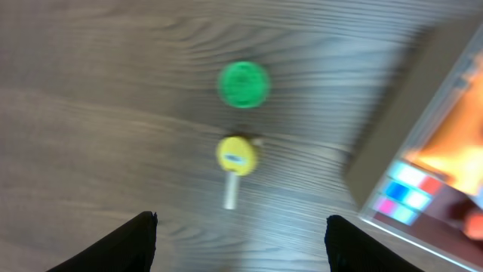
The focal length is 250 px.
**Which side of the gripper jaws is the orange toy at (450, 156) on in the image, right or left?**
right

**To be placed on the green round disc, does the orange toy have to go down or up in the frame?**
up

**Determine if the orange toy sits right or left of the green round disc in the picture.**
right

